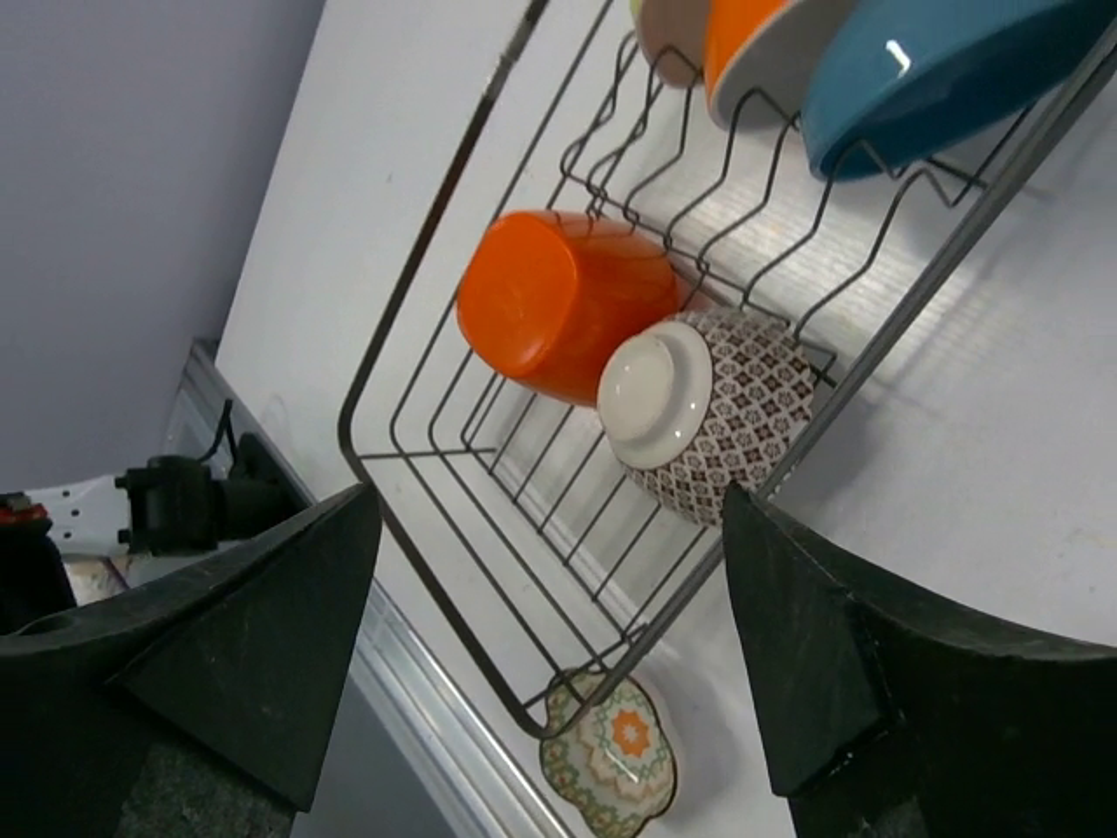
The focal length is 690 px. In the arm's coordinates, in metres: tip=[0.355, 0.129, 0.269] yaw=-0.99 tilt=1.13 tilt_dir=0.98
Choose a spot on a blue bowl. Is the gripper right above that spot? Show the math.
Blue bowl: at (917, 74)
Where the gripper would land: (881, 494)
Offset right in the picture ≈ 0.054 m
Offset up in the picture ≈ 0.138 m
Picture right, in the arm's axes = (cos(yaw), sin(yaw)) = (cos(-0.99), sin(-0.99)) = (0.549, -0.836)
Picture up, in the arm's axes = (-sin(yaw), cos(yaw)) = (0.836, 0.549)
Move = offset right × picture right + offset up × picture up = 0.054 × (0.549, -0.836) + 0.138 × (0.836, 0.549) = (0.145, 0.031) m
Target = tip + move = (0.355, 0.129) + (0.145, 0.031) = (0.500, 0.160) m
Distance to move = √(0.145² + 0.031²) = 0.148 m
Lined up (within 0.02 m)? 0.148 ≥ 0.02, so no
